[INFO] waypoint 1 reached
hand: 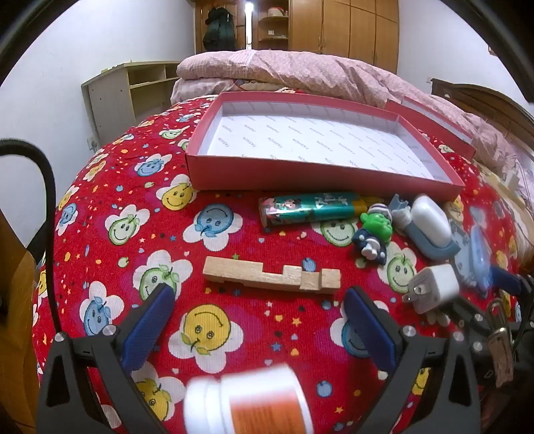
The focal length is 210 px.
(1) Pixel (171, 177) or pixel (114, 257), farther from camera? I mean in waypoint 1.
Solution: Pixel (171, 177).
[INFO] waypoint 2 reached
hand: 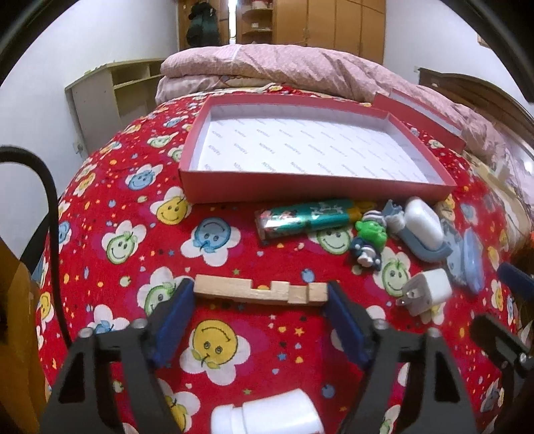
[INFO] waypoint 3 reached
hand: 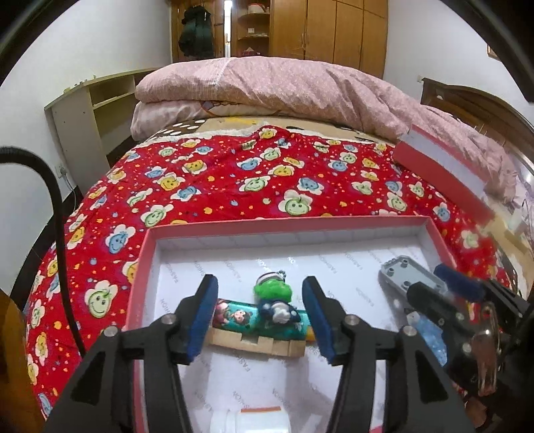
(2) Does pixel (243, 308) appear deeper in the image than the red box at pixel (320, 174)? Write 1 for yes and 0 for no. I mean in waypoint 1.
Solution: 0
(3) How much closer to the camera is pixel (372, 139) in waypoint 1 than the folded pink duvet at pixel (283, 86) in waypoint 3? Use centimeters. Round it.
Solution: 29 cm.
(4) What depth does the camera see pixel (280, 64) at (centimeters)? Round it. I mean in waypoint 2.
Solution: Approx. 58 cm.
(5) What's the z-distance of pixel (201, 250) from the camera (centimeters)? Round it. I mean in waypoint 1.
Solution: Approx. 13 cm.
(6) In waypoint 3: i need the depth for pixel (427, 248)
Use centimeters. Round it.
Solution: Approx. 17 cm.
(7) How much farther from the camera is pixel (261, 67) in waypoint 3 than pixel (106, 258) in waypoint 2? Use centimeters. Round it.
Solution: 41 cm.
